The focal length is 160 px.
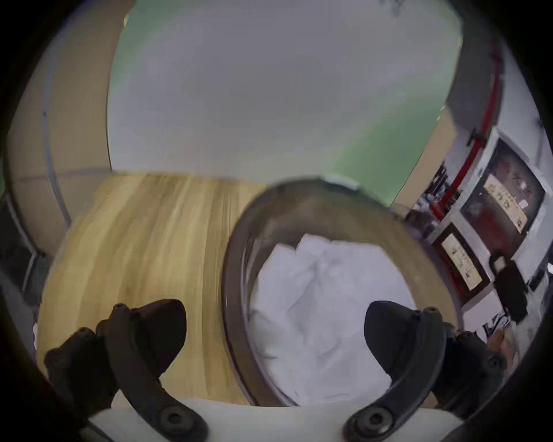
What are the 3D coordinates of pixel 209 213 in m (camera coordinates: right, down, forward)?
(-0.156, -0.020, 0.360)

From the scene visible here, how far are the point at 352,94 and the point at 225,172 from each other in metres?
0.45

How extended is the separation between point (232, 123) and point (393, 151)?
61.3cm

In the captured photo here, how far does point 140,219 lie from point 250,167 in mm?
322

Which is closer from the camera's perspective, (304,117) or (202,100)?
(202,100)

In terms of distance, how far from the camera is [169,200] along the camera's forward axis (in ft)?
1.15

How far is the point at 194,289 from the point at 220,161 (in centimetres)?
33.7

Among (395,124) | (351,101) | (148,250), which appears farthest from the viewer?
(395,124)

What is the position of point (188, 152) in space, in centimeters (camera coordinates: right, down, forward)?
(-23.5, -18.5, 37.3)

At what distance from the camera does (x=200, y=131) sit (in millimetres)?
347

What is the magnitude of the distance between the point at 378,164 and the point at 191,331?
0.75 metres

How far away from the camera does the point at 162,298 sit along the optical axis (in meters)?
0.19

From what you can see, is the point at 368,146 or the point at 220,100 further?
the point at 368,146

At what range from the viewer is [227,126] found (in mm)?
359

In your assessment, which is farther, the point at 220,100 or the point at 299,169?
the point at 299,169

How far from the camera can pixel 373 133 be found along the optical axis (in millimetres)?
456

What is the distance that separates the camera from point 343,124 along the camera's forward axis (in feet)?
1.38

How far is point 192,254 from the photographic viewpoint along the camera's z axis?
0.27m

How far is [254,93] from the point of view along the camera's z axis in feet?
1.04

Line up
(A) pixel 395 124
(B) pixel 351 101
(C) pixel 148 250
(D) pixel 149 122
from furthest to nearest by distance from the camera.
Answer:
1. (A) pixel 395 124
2. (B) pixel 351 101
3. (D) pixel 149 122
4. (C) pixel 148 250

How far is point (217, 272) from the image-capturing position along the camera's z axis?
261 mm

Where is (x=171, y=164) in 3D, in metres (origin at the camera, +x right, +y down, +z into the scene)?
(-0.292, -0.159, 0.377)

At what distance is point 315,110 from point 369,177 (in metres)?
0.37
